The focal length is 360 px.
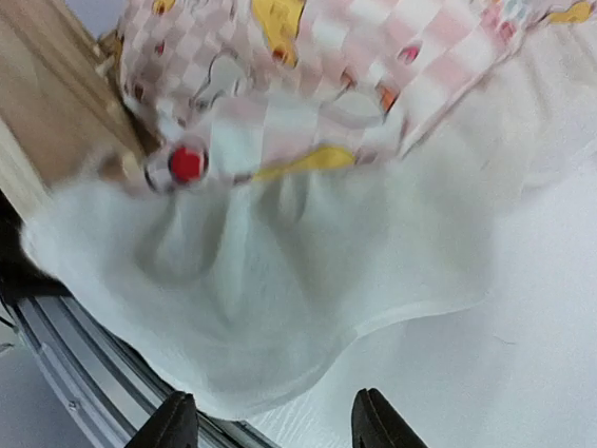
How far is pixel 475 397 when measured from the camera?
0.687 ft

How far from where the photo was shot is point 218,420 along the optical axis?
247 mm

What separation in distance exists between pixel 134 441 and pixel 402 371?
20.7cm

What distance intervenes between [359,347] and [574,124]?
0.272 m

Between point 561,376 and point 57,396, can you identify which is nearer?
point 561,376

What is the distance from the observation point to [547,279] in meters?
0.226

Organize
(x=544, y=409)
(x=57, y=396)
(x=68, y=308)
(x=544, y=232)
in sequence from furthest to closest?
(x=68, y=308)
(x=57, y=396)
(x=544, y=232)
(x=544, y=409)

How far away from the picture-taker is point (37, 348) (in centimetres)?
31.1

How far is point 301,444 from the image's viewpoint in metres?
0.227

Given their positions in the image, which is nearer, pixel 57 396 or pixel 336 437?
pixel 336 437

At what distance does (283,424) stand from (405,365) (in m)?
0.097

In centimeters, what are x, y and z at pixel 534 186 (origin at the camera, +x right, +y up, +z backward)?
(19.6, 3.1, -25.7)

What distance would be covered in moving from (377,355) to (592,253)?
7.47 inches

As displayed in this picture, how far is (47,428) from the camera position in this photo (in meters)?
0.267

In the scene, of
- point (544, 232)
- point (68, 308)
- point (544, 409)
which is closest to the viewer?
point (544, 409)

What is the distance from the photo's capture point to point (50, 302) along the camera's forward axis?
33.3 centimetres

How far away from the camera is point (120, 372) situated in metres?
0.275

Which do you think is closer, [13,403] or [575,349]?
[575,349]

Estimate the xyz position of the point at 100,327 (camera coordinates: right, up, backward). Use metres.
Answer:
(-0.192, -0.102, -0.308)

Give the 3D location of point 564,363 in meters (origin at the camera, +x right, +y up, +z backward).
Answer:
(0.191, -0.098, -0.198)

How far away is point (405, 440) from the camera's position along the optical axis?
0.220ft

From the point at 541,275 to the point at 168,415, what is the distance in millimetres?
262

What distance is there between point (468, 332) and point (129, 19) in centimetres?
35.3
